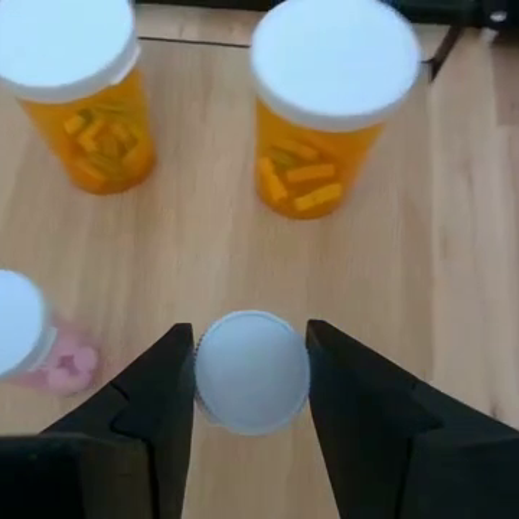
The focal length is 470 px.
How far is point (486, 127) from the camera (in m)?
0.359
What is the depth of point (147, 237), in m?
0.179
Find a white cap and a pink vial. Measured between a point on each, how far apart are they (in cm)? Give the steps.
White cap: pixel (335, 48), depth: about 12.5 cm
Pink vial: pixel (5, 339), depth: about 10.6 cm
Offset across the image: about 11.0 cm
Depth offset = 12.5 - 10.6 = 1.9 cm
Distance = sqrt(offset across the image^2 + depth offset^2) = sqrt(11.0^2 + 1.9^2) = 11.2 cm
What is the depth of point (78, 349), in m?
0.155
